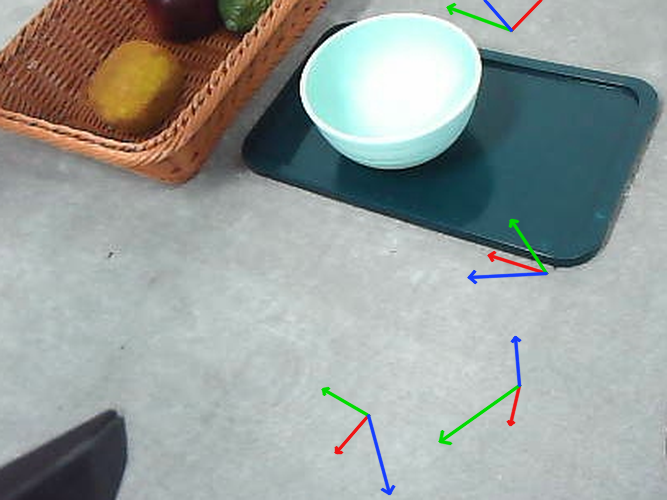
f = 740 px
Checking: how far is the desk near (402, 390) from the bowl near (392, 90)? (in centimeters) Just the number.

22.3

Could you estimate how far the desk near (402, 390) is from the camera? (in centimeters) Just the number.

41.7

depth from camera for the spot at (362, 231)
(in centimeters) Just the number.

48.9

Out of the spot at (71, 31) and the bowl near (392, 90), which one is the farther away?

spot at (71, 31)

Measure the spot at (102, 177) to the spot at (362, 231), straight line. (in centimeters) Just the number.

21.0

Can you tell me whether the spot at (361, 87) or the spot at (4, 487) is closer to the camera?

spot at (4, 487)

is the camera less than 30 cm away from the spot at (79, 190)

No.

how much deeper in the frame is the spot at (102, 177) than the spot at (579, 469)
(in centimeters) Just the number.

19.7

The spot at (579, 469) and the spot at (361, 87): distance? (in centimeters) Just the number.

29.4

